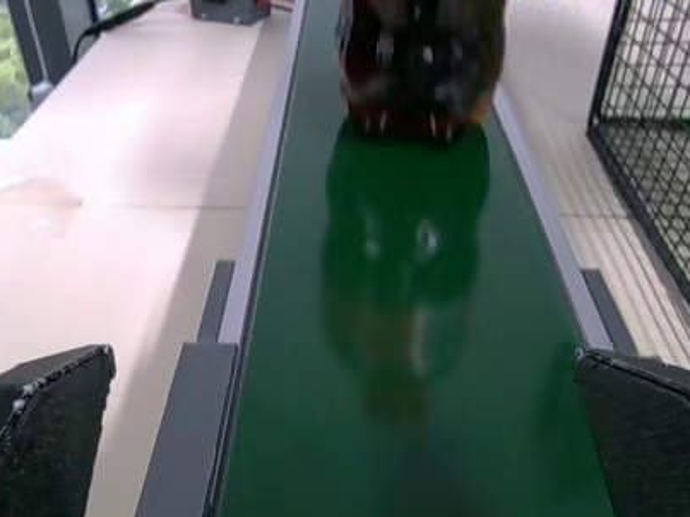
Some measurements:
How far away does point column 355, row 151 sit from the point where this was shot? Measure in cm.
~24.5 centimetres.
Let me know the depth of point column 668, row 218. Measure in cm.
~33.3 centimetres.
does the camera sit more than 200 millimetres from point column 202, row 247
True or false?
True.
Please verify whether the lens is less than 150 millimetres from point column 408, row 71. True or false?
False.
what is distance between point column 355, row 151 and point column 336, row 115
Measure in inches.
~1.2 inches.
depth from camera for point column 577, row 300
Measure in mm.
~177 millimetres.
